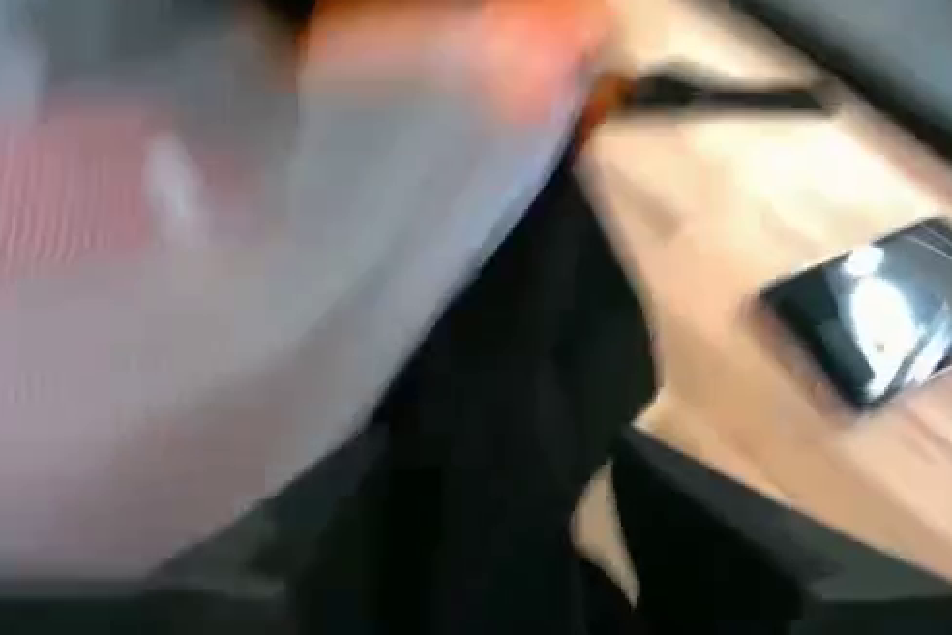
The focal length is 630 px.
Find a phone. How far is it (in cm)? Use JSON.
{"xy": [908, 302], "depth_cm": 30.8}
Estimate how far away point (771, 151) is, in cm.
36.4
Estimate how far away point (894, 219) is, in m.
0.35
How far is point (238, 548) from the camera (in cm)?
6.3
